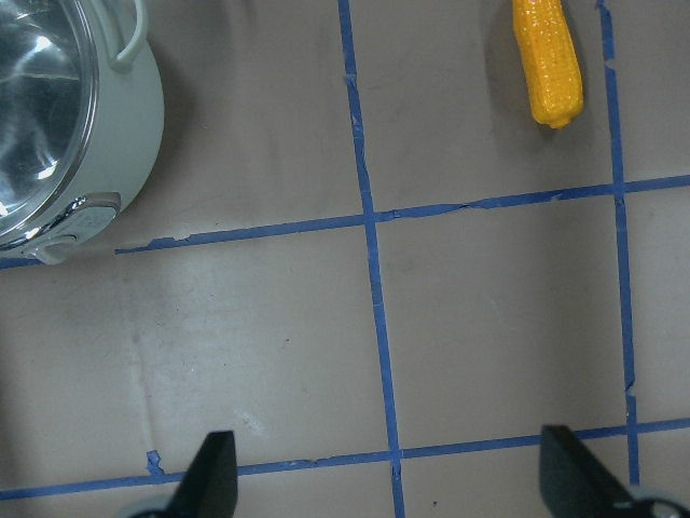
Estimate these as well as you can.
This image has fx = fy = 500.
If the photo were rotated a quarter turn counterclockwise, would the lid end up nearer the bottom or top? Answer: bottom
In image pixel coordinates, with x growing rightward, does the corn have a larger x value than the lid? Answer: yes
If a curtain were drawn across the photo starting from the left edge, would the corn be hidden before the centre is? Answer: no
